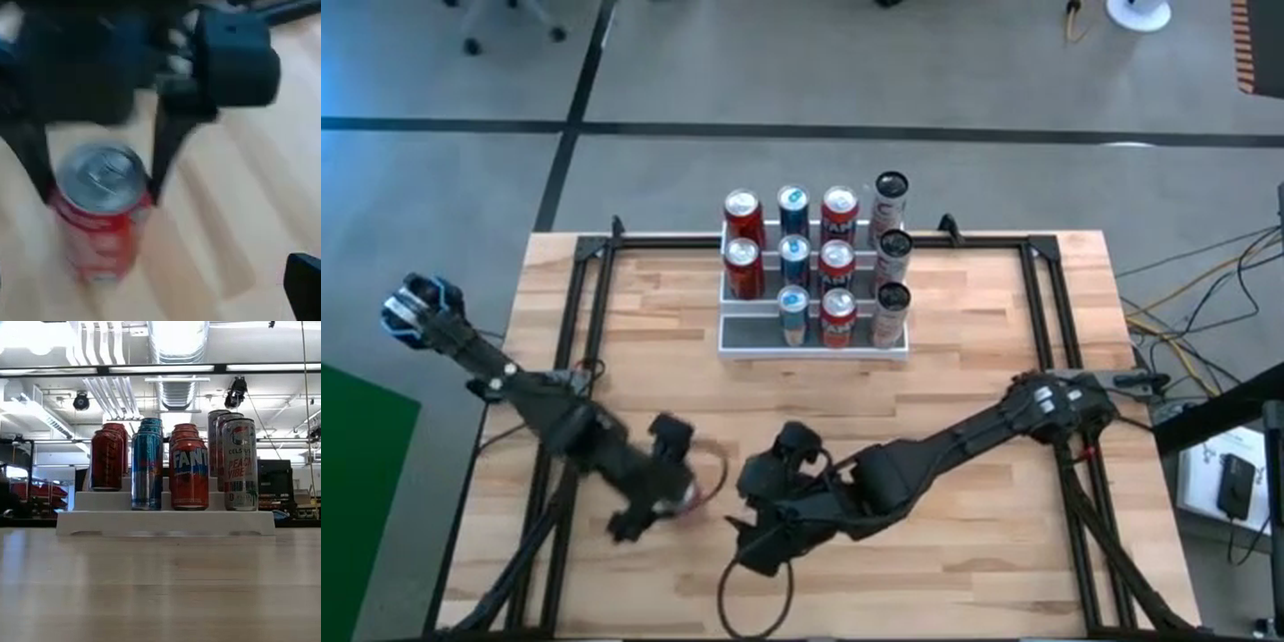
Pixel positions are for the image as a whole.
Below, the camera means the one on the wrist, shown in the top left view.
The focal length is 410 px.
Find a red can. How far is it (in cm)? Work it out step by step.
Location: (101, 221)
Endpoints: (64, 224), (150, 196)
Size in pixels = √((150 − 64)² + (224 − 196)²) = 90 px
Real size ≈ 5.6 cm
Depth = focal length × real size / size in pixels = 410 × 5.6 / 90 = 25.5 cm
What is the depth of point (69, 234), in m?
0.265
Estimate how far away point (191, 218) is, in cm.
37.3
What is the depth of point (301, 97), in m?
0.437
